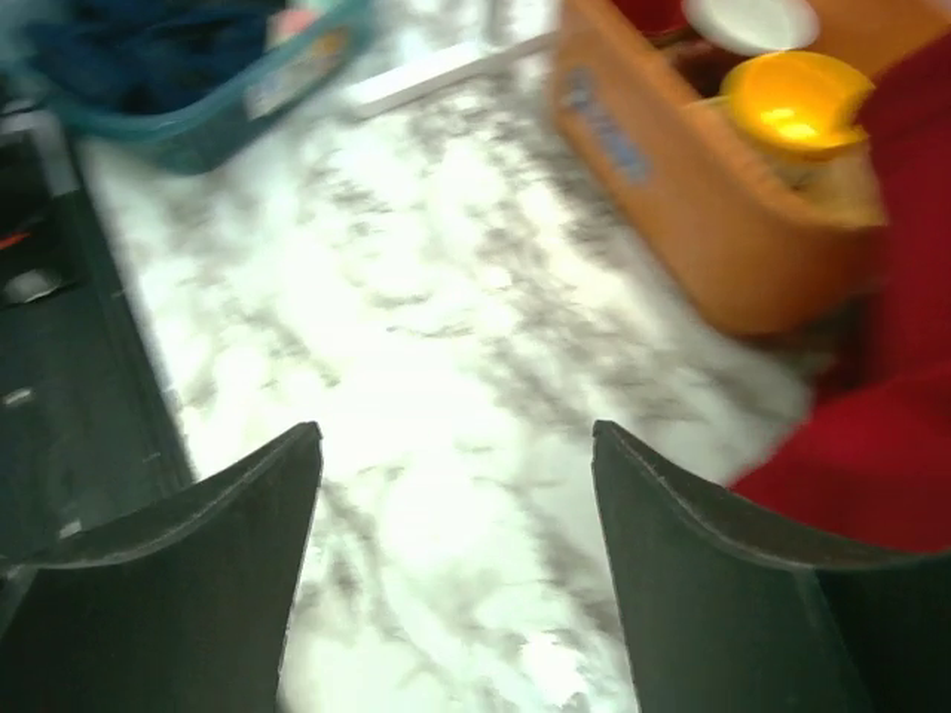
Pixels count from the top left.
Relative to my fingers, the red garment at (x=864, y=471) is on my right.
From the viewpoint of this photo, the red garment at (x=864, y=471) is 18.1 cm away.
